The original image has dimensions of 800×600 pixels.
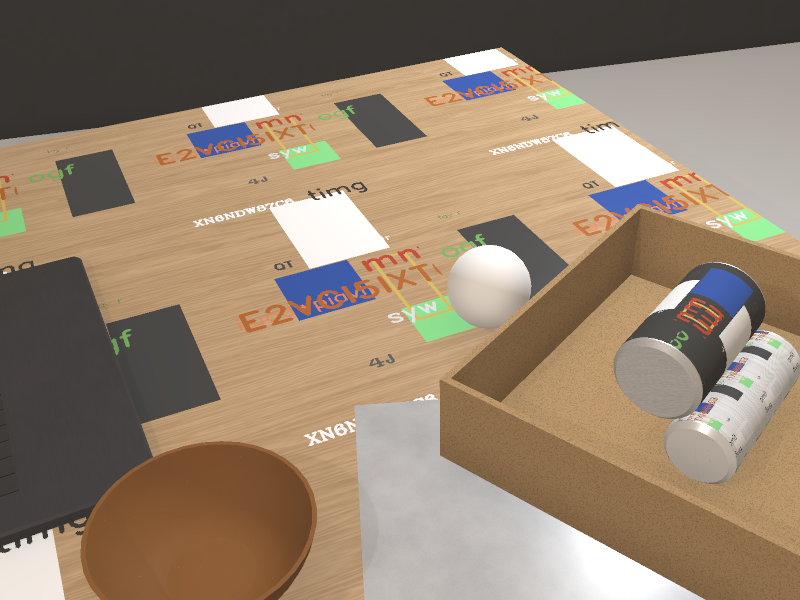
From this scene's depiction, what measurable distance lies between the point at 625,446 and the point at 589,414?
4.1cm

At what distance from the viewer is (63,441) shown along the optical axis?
27.13 inches

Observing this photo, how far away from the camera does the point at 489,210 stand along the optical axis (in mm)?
970

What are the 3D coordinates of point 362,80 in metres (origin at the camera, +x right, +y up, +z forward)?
(-0.052, 0.304, 1.265)

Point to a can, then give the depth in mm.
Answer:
(734, 410), 634 mm

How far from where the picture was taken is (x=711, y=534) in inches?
21.40

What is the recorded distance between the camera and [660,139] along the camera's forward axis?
104.51 inches

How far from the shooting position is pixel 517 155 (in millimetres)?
1070

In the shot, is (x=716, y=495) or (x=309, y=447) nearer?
(x=716, y=495)

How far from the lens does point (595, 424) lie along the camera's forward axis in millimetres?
699

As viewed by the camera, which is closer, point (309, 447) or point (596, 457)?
point (596, 457)

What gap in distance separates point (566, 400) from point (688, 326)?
5.15 inches

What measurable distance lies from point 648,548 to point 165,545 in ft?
1.043

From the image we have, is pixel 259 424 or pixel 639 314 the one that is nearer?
pixel 259 424

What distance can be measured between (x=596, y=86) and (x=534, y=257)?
2.240 metres

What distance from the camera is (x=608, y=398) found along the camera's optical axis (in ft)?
2.371

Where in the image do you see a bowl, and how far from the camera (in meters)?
(201, 527), 0.626 meters

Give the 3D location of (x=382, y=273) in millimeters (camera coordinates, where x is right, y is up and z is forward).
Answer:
(-17, 26, 880)

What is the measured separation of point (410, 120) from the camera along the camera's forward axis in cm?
115.6
